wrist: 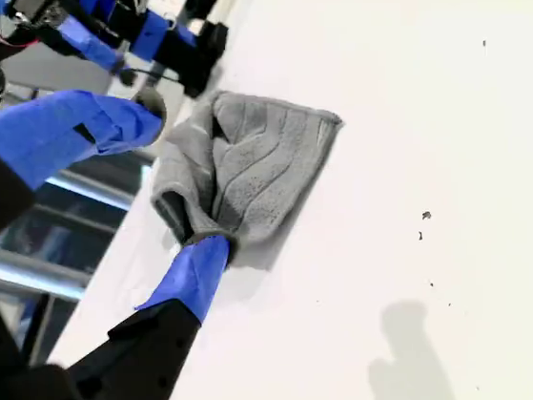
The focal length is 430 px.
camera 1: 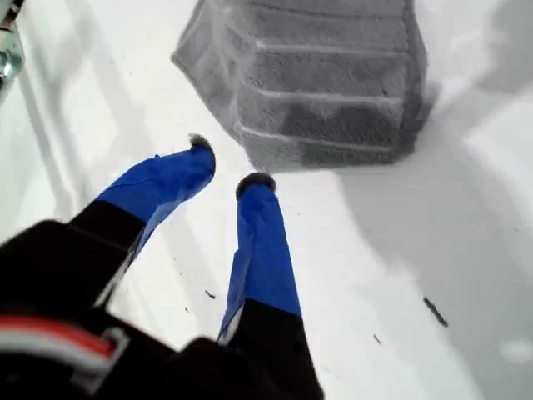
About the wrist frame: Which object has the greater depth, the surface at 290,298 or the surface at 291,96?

the surface at 291,96

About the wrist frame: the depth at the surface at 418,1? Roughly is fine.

21 cm

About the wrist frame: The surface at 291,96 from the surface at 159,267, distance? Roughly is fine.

22 cm

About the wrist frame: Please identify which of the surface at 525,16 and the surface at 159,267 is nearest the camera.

the surface at 525,16

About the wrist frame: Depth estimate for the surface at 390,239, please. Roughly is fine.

17 cm

